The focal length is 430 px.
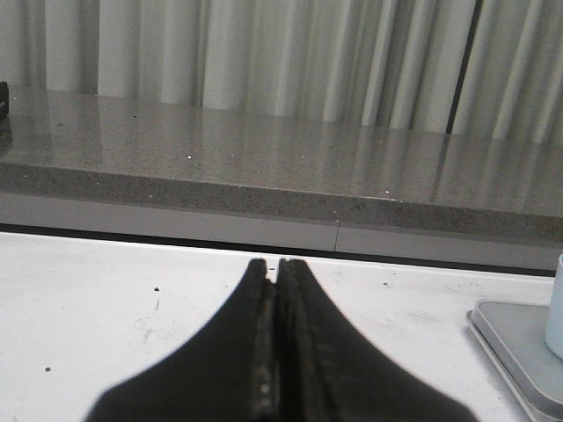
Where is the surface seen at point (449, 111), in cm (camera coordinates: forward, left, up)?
(107.0, -41.4, 19.8)

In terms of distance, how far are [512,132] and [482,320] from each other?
0.788 metres

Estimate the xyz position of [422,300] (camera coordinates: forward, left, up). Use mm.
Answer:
(530, -172, -133)

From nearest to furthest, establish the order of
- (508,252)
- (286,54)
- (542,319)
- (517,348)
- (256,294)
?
(256,294)
(517,348)
(542,319)
(508,252)
(286,54)

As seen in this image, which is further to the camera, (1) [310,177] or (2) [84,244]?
(1) [310,177]

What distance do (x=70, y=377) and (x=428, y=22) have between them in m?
0.985

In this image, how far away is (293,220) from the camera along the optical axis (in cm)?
59.5

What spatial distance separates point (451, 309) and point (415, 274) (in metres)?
0.082

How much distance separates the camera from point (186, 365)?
67 mm

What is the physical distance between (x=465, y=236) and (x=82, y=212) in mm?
528

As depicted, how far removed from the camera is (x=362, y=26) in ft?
3.226

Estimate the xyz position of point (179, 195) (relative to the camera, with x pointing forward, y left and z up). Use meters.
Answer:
(0.573, 0.137, -0.005)

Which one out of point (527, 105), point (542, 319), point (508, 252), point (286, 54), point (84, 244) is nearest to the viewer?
point (542, 319)

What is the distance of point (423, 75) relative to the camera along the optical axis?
1052mm

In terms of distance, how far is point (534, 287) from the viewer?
596 mm

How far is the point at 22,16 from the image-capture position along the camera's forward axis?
1004 millimetres

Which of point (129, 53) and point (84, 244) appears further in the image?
point (129, 53)

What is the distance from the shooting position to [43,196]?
57.0 centimetres

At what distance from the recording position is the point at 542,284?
1.992 feet

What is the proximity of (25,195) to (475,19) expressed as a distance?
98.3 cm

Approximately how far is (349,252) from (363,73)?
21.41 inches

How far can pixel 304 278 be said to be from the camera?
0.351ft
